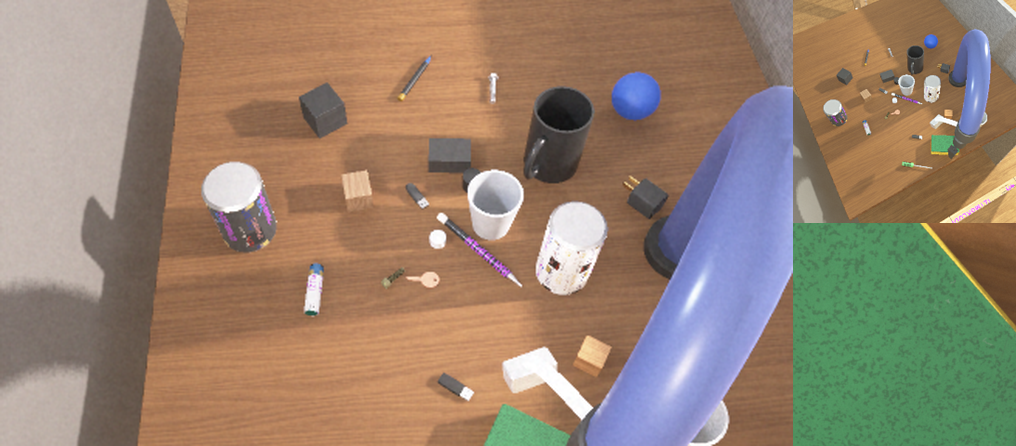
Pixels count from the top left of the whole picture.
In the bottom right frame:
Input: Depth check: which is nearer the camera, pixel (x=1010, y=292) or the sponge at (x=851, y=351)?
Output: The sponge at (x=851, y=351)
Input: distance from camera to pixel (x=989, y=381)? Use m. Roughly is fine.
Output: 0.11 meters
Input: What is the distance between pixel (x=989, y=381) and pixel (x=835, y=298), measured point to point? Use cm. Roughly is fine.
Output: 4 centimeters
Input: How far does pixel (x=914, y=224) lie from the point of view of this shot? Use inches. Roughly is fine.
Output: 4 inches
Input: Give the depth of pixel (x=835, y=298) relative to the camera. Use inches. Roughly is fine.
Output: 4 inches
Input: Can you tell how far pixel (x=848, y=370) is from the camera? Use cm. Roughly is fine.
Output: 10 centimeters
